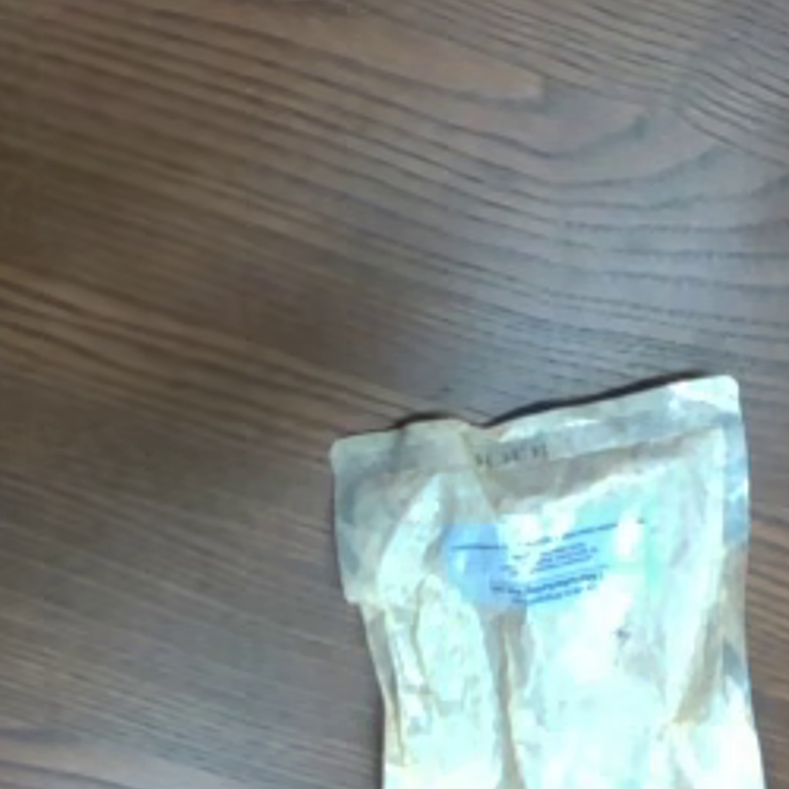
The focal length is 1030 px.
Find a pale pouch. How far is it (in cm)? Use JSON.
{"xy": [544, 531], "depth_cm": 35.8}
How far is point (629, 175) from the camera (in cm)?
37.2
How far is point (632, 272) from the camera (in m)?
0.377
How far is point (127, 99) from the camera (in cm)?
35.5
